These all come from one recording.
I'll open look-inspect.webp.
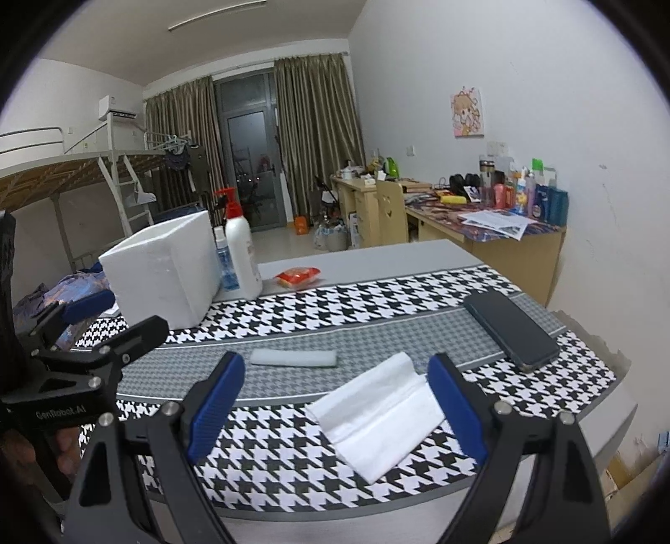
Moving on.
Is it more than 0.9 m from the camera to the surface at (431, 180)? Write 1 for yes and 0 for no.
1
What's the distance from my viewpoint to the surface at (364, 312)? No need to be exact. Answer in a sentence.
The surface at (364, 312) has a depth from the camera of 0.37 m.
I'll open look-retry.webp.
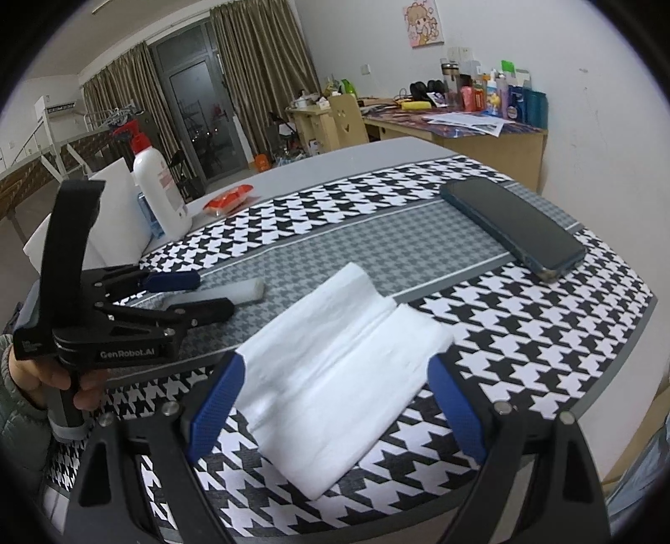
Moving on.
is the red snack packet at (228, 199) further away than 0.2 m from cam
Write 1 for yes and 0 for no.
1
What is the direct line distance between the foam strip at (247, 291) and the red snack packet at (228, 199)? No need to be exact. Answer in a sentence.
Measured in 3D, the distance from the foam strip at (247, 291) to the red snack packet at (228, 199) is 0.20 m.
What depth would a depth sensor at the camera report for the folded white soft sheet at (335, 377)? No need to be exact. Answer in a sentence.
In camera coordinates, the folded white soft sheet at (335, 377) has a depth of 0.13 m.
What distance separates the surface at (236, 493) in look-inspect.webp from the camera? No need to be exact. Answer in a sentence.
The scene depth at the surface at (236, 493) in look-inspect.webp is 0.15 m.
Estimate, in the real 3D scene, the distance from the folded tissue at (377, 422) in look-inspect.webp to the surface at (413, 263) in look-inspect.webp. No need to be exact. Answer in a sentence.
Between the folded tissue at (377, 422) in look-inspect.webp and the surface at (413, 263) in look-inspect.webp, the distance is 0.37 m.
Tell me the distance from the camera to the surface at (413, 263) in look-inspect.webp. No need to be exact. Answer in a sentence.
Measured from the camera, the surface at (413, 263) in look-inspect.webp is 0.51 m away.
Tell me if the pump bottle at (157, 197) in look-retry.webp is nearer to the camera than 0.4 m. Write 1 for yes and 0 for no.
1
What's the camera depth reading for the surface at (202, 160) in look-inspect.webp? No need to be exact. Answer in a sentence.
Along the camera's viewing axis, the surface at (202, 160) in look-inspect.webp is 3.01 m out.
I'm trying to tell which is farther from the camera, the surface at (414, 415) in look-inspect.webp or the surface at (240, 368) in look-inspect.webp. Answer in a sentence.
For the surface at (414, 415) in look-inspect.webp versus the surface at (240, 368) in look-inspect.webp, the deeper object is the surface at (414, 415) in look-inspect.webp.
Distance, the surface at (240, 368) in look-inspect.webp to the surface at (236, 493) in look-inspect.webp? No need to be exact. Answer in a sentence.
A string stretched from the surface at (240, 368) in look-inspect.webp to the surface at (236, 493) in look-inspect.webp would measure 0.15 m.
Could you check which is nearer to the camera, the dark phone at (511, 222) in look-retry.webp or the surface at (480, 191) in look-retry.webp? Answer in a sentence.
Looking at the dark phone at (511, 222) in look-retry.webp and the surface at (480, 191) in look-retry.webp, what sits nearer the lens is the dark phone at (511, 222) in look-retry.webp.
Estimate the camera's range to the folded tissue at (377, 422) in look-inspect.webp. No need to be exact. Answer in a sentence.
The folded tissue at (377, 422) in look-inspect.webp appears at a camera distance of 0.21 m.
